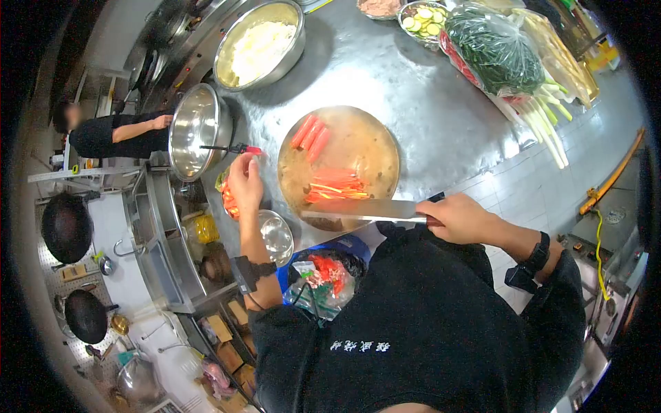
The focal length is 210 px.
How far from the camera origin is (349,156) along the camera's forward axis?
53.0 centimetres

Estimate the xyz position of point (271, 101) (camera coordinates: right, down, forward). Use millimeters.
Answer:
(-199, -329, 634)

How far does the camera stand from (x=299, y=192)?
595mm

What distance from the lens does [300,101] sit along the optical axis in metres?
0.604

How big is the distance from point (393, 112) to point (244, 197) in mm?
428

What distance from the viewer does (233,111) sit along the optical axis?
2.276 feet

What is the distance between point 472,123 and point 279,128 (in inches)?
22.68

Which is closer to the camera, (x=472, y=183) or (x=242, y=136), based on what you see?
(x=242, y=136)

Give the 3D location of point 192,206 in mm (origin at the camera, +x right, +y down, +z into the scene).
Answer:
(-1161, 59, 1497)

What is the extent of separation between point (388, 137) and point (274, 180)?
0.379m

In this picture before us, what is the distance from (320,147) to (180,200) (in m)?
1.530

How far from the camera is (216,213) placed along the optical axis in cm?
76.3

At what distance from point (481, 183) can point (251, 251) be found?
1274 millimetres

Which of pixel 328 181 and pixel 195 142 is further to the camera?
pixel 195 142

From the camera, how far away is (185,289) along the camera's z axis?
1056 mm

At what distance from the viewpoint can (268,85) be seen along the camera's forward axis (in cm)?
62.5

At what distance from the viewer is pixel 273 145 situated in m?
0.651

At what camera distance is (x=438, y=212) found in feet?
1.016

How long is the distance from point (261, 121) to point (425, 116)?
1.700ft

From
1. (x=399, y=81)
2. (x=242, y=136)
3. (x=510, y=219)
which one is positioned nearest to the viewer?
(x=399, y=81)

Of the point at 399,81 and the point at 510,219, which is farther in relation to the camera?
the point at 510,219

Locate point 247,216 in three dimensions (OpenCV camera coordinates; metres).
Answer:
(-0.160, 0.032, 0.382)

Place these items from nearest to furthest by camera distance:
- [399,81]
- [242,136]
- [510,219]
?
1. [399,81]
2. [242,136]
3. [510,219]
